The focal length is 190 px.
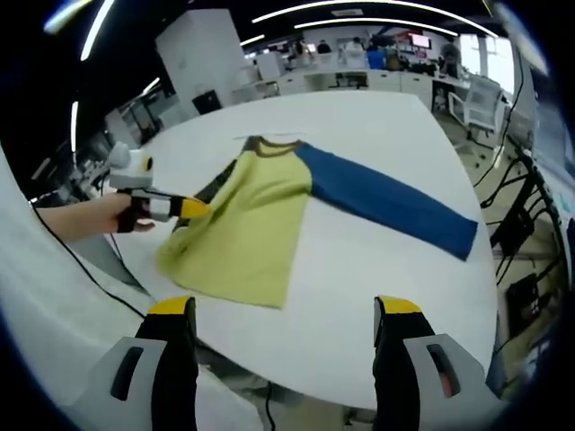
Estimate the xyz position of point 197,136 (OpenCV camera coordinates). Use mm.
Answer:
(-470, -427, 883)

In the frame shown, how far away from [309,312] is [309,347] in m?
0.04

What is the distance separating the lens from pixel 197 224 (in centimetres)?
33.2

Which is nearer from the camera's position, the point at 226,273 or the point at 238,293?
the point at 238,293

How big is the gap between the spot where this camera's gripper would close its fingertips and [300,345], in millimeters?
110

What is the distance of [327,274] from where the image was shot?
0.779ft

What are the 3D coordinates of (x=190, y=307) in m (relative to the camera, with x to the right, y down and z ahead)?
(-0.055, 0.053, 0.091)

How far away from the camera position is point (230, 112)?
1055mm

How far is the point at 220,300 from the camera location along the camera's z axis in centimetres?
24.7

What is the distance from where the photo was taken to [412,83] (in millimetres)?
1356

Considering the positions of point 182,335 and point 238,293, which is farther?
point 238,293

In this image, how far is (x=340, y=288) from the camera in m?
0.22

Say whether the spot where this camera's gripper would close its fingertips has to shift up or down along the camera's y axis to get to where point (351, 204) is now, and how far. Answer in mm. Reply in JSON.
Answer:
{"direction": "up", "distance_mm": 75}

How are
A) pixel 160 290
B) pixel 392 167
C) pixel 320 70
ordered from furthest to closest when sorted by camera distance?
pixel 320 70 > pixel 392 167 > pixel 160 290

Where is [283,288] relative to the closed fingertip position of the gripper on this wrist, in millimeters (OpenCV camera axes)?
(-13, 40, 111)

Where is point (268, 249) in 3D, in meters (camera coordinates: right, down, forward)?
(-0.025, 0.050, 0.288)

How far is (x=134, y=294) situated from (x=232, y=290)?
254 mm

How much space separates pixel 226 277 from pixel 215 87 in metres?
3.21

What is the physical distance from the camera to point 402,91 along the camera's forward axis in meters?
1.49

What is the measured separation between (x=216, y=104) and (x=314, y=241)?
302.8cm

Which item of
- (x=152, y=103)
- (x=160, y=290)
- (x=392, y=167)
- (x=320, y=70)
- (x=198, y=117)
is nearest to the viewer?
(x=160, y=290)

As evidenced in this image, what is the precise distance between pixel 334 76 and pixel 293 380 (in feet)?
15.30

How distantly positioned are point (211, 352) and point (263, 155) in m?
0.46

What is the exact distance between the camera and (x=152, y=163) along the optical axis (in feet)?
0.82

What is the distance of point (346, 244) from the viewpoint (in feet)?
0.85

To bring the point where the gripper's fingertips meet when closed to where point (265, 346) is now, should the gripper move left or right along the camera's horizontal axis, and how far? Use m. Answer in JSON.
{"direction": "left", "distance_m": 0.035}

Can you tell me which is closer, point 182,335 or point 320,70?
point 182,335
